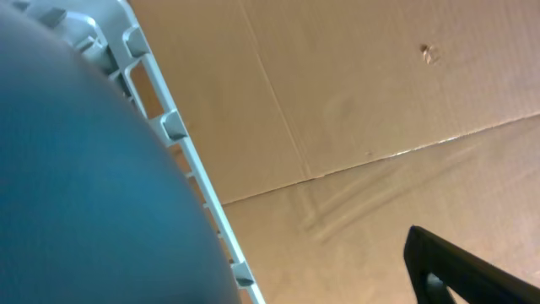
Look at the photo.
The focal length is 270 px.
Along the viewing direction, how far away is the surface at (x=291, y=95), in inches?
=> It's 15.4 inches away.
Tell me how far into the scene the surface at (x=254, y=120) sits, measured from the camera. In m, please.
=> Its depth is about 0.418 metres.
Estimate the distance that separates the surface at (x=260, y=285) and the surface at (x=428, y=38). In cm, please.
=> That's roughly 46.0 centimetres.
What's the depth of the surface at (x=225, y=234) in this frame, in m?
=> Looks like 0.322 metres.
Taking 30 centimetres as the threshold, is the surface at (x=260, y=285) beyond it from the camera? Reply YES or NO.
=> YES
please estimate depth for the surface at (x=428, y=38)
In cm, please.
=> Roughly 32.3 centimetres from the viewpoint.
